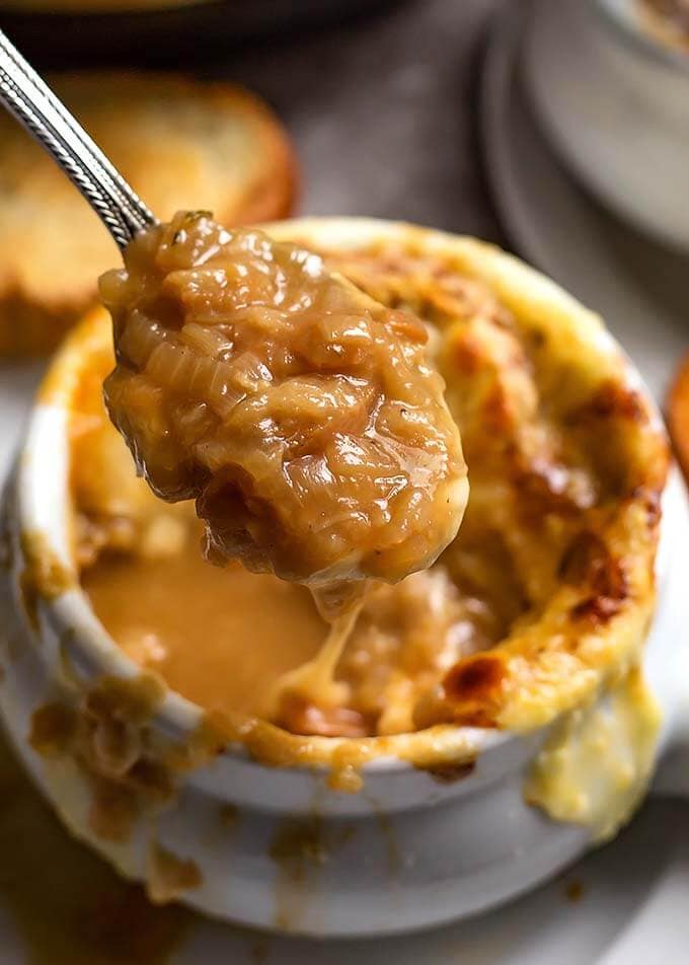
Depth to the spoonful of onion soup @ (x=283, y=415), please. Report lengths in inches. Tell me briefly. Maybe 10.6 inches.
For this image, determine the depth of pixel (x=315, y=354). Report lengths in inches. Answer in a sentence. Its depth is about 10.8 inches.
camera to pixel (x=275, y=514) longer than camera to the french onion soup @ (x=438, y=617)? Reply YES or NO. NO
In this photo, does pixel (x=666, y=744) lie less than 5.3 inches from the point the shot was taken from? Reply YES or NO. NO
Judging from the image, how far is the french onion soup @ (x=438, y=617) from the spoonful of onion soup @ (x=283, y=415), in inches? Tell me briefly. Around 2.9 inches, point to point.
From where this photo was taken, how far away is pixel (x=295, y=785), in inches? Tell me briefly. 11.4 inches or so.
